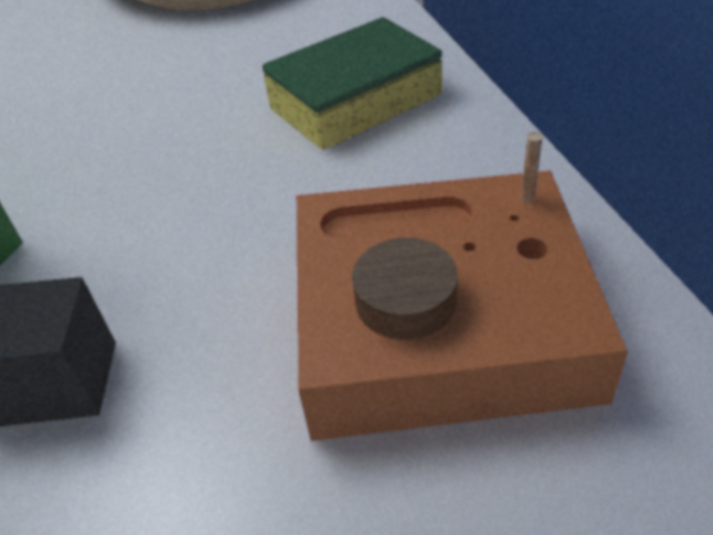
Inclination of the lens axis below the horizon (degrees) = 45
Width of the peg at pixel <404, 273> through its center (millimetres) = 44
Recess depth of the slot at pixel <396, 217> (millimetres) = 6
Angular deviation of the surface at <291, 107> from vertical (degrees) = 1
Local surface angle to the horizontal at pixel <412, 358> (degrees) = 0
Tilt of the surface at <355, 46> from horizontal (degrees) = 0
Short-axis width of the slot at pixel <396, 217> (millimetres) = 23
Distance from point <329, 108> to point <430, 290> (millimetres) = 184
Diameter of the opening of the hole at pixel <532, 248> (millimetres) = 14
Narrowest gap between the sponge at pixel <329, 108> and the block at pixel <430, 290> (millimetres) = 85
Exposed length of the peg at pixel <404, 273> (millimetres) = 16
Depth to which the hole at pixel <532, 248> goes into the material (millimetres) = 10
